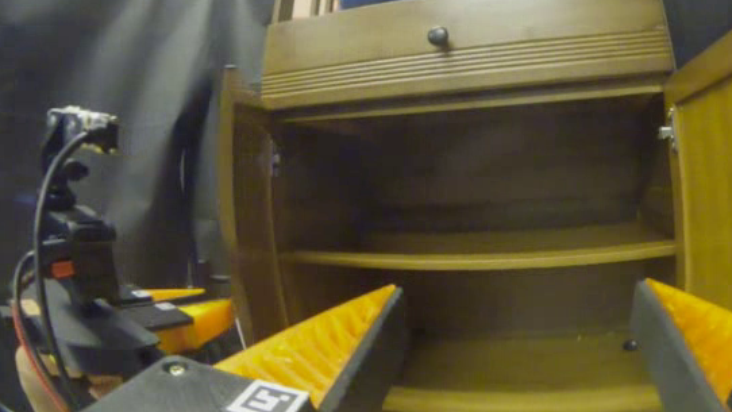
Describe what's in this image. A wooden cabinet stands with both doors open and its shelves nearly empty, with orange and black gripper fingers in front and a second gripper-like device with cables at the left.
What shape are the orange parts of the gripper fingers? They are tapered, roughly triangular wedges.
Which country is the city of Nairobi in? Nairobi is in Kenya.
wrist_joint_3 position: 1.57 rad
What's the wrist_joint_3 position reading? 1.57 rad
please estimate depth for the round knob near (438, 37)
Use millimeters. 481
